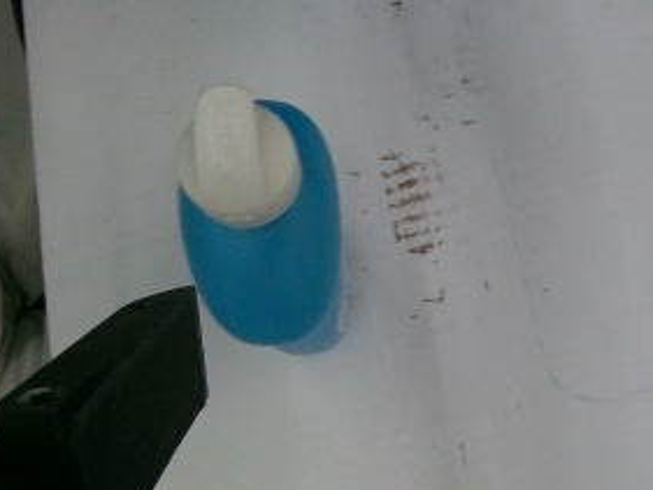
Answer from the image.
The breadth of the blue bottle is about 0.05 m.
The breadth of the white cap is about 0.03 m.
The camera is separated from the white cap by 0.13 m.
The camera is separated from the blue bottle by 0.14 m.
